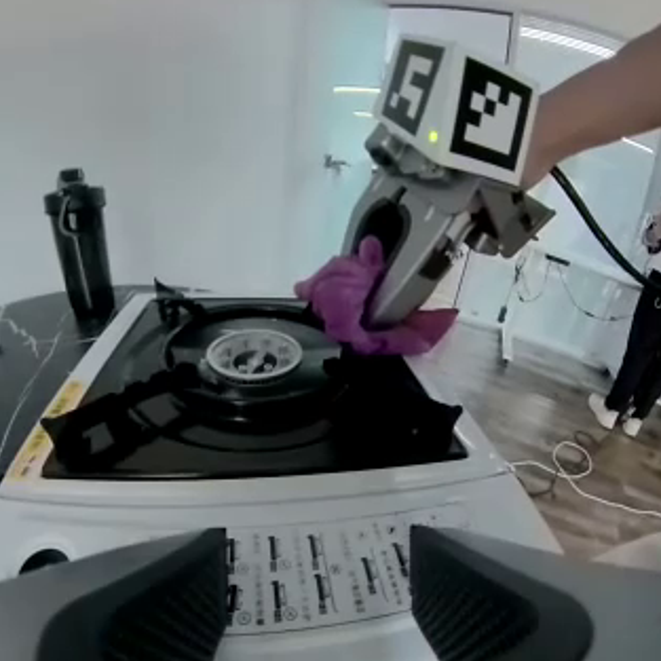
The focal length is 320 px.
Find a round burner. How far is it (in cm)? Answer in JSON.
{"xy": [260, 355], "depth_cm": 23.4}
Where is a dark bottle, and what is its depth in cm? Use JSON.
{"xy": [77, 205], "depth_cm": 33.7}
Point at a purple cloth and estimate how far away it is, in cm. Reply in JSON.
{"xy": [341, 292], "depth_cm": 22.4}
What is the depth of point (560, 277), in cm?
203.3
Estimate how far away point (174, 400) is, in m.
0.17
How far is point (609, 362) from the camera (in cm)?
204.7
